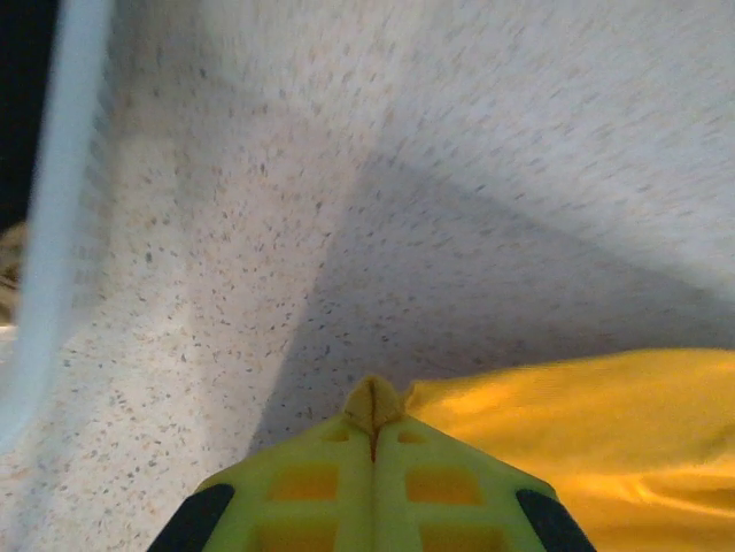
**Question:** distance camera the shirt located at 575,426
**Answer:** 215 millimeters

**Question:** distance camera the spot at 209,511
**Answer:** 57 millimeters

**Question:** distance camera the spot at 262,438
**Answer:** 241 millimeters

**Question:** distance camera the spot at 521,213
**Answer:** 257 millimeters

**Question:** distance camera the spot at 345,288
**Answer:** 247 millimeters

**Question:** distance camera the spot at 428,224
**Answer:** 253 millimeters

